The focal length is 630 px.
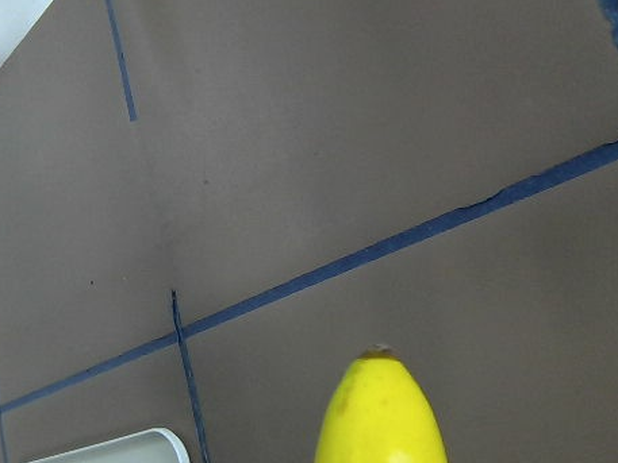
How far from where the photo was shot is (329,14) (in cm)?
43.4

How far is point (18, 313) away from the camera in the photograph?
29.96 inches

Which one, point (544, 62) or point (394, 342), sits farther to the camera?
point (394, 342)

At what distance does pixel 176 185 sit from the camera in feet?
1.804

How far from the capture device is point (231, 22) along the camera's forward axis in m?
0.501

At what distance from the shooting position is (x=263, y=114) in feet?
1.564

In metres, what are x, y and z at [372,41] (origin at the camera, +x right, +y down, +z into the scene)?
(0.041, -0.124, 0.409)

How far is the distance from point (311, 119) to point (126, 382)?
1.071ft

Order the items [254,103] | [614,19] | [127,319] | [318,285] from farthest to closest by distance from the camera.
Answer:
[127,319], [254,103], [318,285], [614,19]

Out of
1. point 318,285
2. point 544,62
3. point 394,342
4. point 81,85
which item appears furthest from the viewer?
point 81,85

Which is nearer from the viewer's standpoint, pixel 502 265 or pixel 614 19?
pixel 614 19

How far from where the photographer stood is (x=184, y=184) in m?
0.542

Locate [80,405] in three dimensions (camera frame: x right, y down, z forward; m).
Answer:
(-0.240, 0.184, 0.660)

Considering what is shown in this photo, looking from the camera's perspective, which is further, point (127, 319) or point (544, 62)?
point (127, 319)

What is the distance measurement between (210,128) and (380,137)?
0.173 meters

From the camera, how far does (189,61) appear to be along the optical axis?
21.13 inches

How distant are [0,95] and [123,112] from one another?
0.931ft

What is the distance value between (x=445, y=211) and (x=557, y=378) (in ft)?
0.370

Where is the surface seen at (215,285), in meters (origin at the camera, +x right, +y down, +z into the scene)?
(-0.076, 0.044, 0.514)

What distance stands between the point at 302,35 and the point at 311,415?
27.1cm

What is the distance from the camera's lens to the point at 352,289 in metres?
0.418

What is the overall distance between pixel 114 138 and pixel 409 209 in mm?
349

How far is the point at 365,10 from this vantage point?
1.353ft
